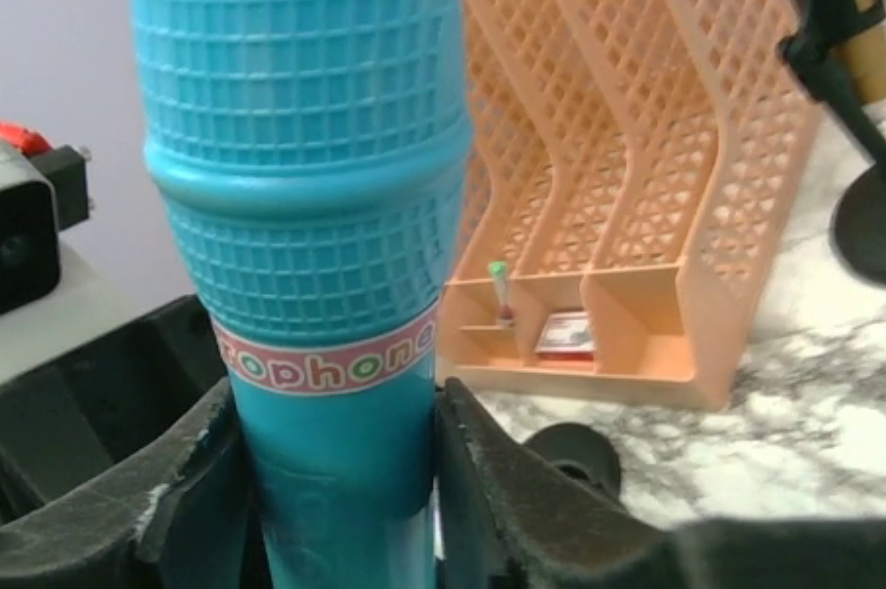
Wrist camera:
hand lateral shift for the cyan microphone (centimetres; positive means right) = -0.3
